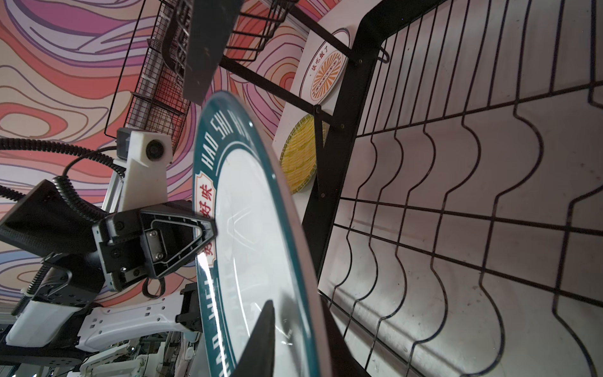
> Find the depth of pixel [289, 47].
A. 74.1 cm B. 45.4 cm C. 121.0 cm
A
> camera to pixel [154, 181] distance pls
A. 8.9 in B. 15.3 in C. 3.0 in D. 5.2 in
A
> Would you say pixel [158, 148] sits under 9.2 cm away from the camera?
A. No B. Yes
A
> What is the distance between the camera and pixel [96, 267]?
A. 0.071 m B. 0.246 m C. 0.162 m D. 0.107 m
B
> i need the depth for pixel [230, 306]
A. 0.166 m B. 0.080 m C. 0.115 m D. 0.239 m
A
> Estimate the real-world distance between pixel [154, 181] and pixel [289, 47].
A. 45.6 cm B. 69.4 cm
B
